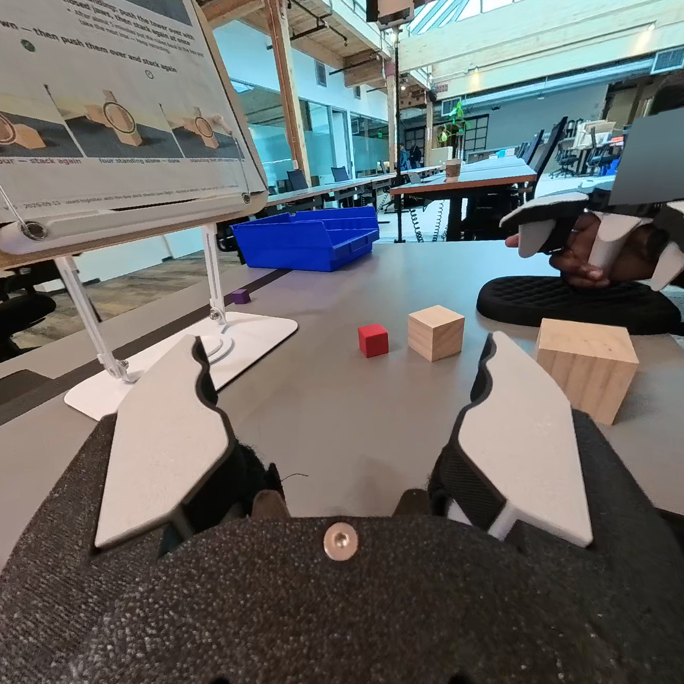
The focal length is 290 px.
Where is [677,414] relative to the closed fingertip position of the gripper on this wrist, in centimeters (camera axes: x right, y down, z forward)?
(23.0, 5.8, 5.2)

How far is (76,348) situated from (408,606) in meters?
0.542

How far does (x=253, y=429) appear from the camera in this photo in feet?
0.762

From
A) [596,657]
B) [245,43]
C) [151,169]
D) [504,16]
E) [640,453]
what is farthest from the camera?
[504,16]

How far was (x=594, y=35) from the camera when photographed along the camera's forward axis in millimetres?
4796

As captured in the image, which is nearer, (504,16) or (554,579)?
(554,579)

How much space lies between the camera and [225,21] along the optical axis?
12.517 feet

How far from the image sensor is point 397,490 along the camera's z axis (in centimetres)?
17.3

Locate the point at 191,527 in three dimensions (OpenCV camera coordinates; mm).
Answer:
(-32, 40, 62)

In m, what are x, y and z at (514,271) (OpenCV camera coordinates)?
(0.286, -0.117, 0.475)

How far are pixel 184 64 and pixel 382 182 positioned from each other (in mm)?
4881

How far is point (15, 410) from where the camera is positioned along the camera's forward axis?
0.294 m

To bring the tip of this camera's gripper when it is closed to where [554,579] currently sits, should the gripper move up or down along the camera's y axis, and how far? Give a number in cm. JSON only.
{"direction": "down", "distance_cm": 4.8}

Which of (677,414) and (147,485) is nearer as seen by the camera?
(147,485)

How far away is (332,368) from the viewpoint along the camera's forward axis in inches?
11.60

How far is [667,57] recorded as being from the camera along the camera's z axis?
4.775 metres

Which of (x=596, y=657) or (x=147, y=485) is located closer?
(x=596, y=657)

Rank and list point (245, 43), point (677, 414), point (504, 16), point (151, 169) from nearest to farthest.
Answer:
point (677, 414)
point (151, 169)
point (245, 43)
point (504, 16)

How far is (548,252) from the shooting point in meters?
0.319

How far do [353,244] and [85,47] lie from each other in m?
0.456

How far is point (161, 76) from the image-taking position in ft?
0.890

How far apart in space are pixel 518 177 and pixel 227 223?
229.6 cm

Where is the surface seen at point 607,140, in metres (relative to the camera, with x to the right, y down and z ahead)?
(4.136, -3.133, 4.463)

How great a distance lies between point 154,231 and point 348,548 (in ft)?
0.982

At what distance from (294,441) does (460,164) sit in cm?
190.9

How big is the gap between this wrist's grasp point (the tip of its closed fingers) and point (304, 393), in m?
0.137

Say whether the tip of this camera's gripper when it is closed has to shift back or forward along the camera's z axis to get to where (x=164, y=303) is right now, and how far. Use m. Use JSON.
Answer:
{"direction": "forward", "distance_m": 0.404}
